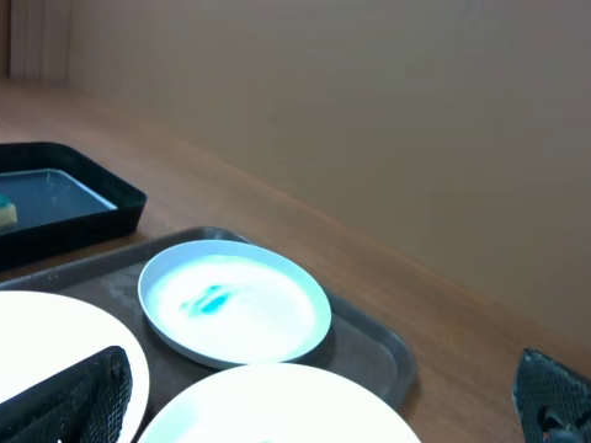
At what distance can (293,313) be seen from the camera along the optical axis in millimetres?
413

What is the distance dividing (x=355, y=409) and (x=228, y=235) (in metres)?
0.271

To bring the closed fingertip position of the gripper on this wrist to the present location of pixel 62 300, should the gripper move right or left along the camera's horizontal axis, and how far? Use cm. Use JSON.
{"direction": "left", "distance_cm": 18.7}

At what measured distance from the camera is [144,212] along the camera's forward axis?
52.5 centimetres

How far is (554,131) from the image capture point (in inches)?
19.33

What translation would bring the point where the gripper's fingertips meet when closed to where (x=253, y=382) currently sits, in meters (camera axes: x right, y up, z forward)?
(-0.038, -0.087, 0.209)

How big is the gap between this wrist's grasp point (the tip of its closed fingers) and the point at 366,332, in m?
0.341

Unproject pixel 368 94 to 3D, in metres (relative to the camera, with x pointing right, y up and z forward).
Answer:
(0.113, 0.196, 0.608)

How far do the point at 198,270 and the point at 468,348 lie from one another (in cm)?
31.7

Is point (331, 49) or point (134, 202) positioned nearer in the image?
point (134, 202)

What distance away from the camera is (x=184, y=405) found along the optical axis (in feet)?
0.888

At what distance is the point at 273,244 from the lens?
0.544m

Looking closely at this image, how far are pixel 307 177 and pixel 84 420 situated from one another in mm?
633

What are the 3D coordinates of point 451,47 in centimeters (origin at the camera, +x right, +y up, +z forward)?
(21.4, 24.0, 53.2)

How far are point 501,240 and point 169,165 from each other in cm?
54.1

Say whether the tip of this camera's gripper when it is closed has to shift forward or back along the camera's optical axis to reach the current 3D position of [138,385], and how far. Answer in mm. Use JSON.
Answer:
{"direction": "forward", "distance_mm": 189}

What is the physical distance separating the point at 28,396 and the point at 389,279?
50.8 centimetres

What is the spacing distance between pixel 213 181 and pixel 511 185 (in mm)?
459

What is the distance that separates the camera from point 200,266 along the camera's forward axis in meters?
0.438

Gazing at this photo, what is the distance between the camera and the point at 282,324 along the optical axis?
1.290 ft

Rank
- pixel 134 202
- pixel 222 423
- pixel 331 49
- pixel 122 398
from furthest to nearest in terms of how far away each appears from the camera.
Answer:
pixel 331 49
pixel 134 202
pixel 222 423
pixel 122 398

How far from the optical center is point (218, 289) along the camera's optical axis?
415 millimetres

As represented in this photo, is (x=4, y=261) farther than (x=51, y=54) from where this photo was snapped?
No

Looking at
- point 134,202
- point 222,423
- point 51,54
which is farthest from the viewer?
point 51,54

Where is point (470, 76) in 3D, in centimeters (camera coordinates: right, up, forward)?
(24.0, 19.8, 52.8)

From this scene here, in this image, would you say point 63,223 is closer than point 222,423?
No

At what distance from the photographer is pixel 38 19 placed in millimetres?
868
